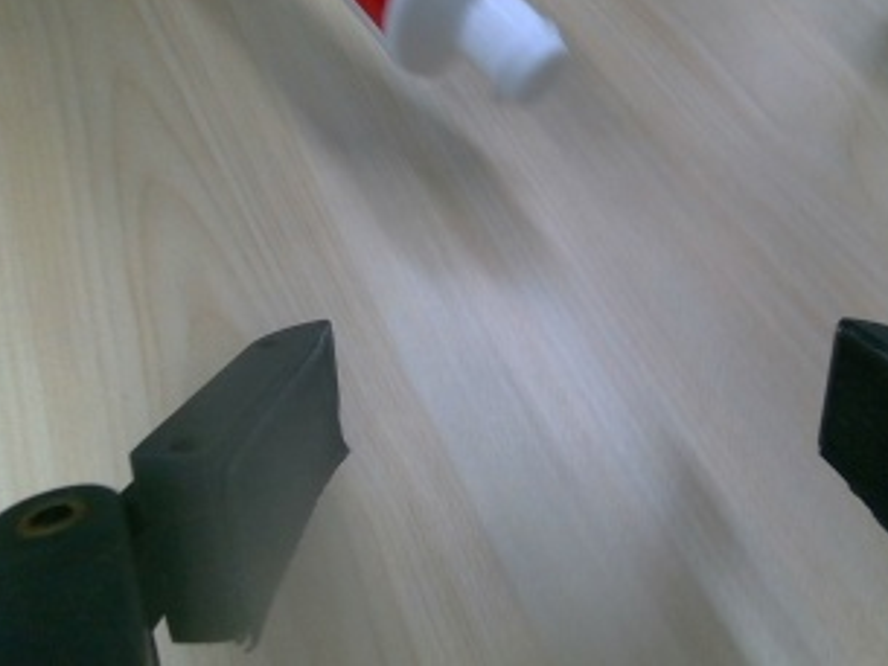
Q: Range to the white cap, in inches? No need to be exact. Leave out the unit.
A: 5
